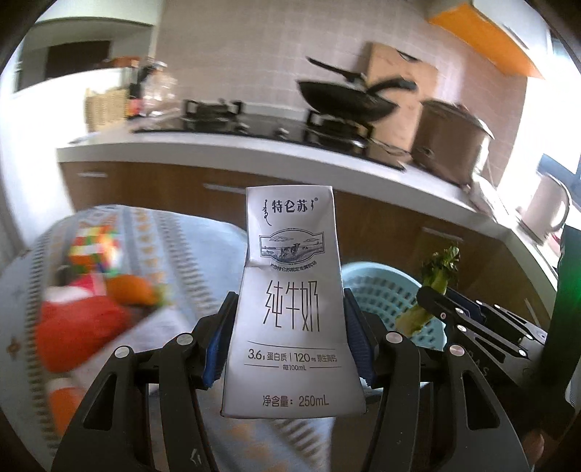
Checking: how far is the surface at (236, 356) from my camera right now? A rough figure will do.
~8 cm.
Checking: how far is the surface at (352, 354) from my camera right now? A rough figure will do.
~9 cm.
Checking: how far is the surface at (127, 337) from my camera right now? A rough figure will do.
~14 cm.
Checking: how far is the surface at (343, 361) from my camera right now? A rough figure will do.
~8 cm.
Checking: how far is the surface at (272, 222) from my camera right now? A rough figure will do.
~12 cm.
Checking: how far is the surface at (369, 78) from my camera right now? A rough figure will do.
~68 cm.
